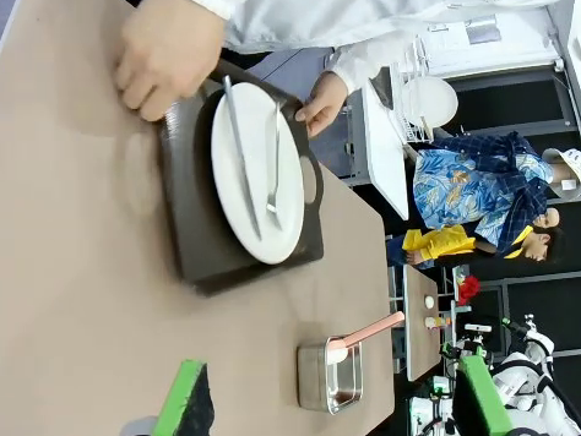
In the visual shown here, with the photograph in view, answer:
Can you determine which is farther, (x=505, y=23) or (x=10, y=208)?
(x=505, y=23)

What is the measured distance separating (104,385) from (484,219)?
1.901 meters

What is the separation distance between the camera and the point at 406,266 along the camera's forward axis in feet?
7.082

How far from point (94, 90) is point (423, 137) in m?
1.850

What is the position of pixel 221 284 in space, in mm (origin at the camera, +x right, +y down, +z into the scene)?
(-84, 80, 529)

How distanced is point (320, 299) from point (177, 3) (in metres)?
0.576

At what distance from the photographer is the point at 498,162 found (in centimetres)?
189.1

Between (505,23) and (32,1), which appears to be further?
(505,23)

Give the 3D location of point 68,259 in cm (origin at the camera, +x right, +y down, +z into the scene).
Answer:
(-18.3, 3.1, 33.4)

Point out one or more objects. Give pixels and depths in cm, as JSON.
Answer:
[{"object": "table", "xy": [72, 312], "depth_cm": 32.8}, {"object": "tray", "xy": [200, 245], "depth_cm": 47.8}]

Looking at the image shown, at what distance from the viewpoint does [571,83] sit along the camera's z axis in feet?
13.533

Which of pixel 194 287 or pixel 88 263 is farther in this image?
pixel 194 287

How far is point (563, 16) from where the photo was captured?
3.836 meters

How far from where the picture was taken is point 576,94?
4045mm

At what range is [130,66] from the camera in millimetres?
386

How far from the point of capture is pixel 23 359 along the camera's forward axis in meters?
0.277

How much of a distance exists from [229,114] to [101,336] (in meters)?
0.302

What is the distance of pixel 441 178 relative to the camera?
6.554ft
